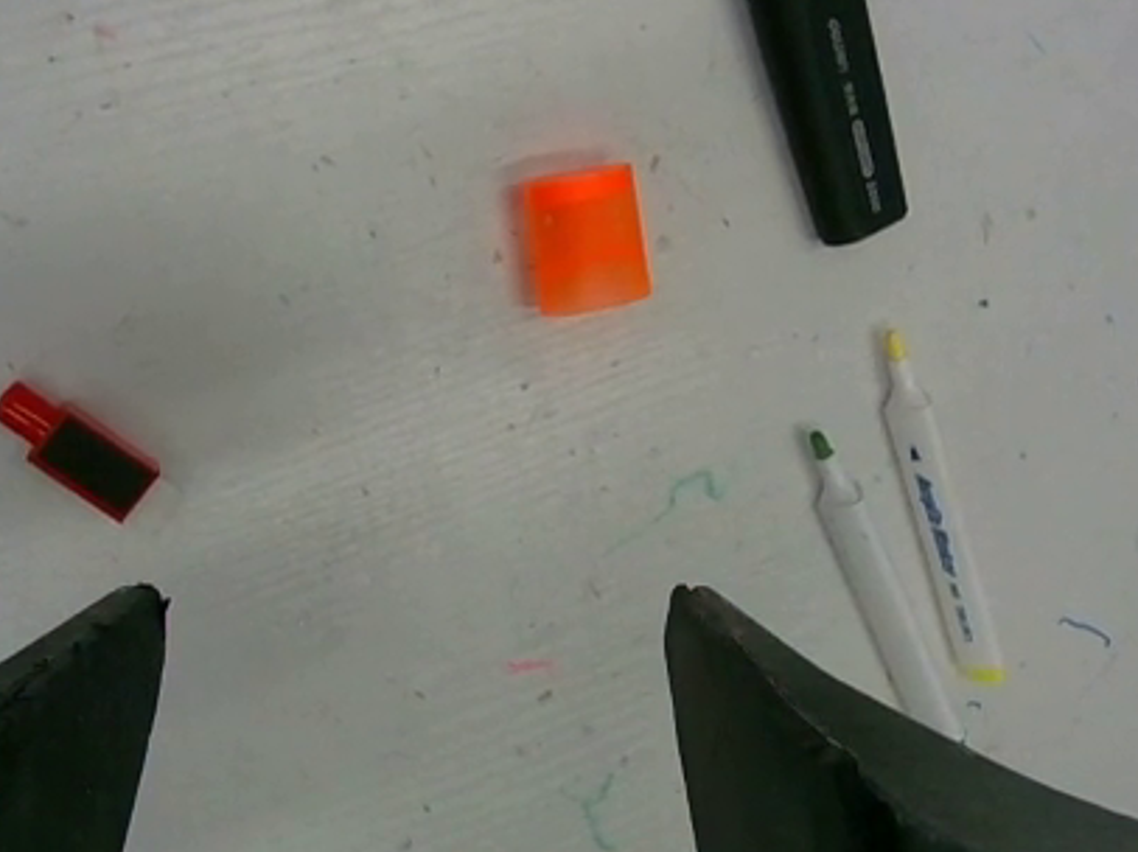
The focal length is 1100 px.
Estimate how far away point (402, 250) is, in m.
0.241
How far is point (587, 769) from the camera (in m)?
0.285
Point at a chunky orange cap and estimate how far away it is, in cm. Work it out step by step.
Pixel: (578, 234)
Opposite edges: (572, 173), (597, 308)
Apparent size = sqrt((597 - 572)^2 + (308 - 173)^2) = 137 px
Real size: about 3.0 cm
Distance from the camera = focal length * real size / apparent size = 1100 * 3.0 / 137 = 24.1 cm
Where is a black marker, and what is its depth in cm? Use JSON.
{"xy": [825, 49], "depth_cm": 24.8}
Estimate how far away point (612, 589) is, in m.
0.276
